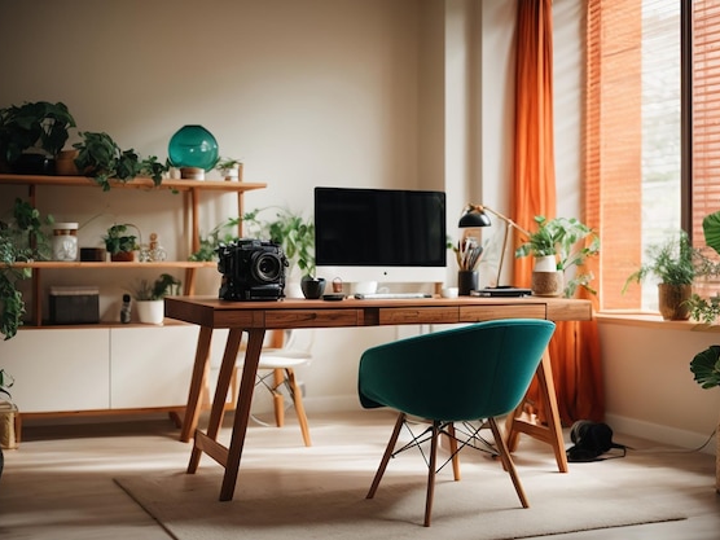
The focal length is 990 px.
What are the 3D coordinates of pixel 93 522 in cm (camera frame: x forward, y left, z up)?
(336, 90, -86)

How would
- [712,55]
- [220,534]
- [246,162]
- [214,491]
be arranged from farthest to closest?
1. [246,162]
2. [712,55]
3. [214,491]
4. [220,534]

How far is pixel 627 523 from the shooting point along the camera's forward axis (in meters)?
3.35

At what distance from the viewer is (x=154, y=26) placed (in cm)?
546

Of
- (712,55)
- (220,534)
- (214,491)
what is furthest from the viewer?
(712,55)

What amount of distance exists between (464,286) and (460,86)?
64.8 inches

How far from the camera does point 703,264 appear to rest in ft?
15.1

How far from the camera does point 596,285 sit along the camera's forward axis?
542cm

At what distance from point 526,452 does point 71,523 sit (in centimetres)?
210

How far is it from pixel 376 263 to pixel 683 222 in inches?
64.0

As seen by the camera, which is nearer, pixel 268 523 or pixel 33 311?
pixel 268 523

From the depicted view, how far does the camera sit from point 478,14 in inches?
222

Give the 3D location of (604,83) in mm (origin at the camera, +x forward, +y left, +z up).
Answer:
(5445, -1343, 1026)

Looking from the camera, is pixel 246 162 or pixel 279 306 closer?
pixel 279 306

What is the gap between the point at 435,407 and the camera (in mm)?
3355

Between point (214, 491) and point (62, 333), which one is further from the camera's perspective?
point (62, 333)

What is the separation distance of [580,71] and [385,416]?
7.37ft

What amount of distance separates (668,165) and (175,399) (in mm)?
2806

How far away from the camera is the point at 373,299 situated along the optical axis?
4.05m

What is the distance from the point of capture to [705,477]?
4.08m

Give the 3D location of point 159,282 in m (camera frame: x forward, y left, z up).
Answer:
(5.33, 1.08, -0.07)

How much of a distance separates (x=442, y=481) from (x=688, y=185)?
203cm

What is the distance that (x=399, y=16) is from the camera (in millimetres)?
6012
